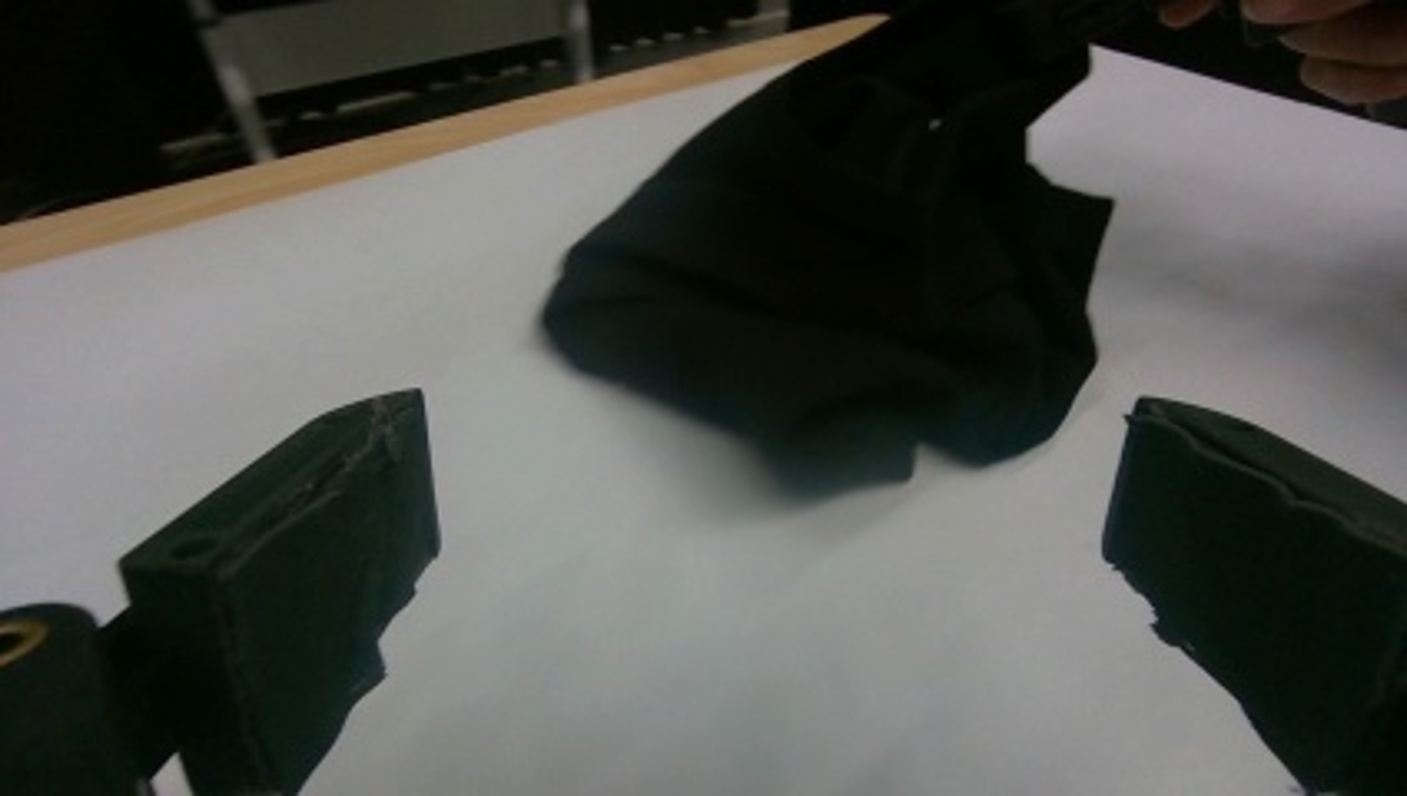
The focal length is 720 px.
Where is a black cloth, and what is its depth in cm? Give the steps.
Position in the image: (827, 286)
Opposite edges: (696, 136), (1093, 351)
Apparent size = sqrt((1093 - 696)**2 + (351 - 136)**2) = 451 px
Physical size ~ 16.5 cm
Depth = focal length * physical size / apparent size = 720 * 16.5 / 451 = 26.3 cm
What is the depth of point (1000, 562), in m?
0.201
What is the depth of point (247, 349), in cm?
26.6
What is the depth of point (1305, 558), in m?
0.065
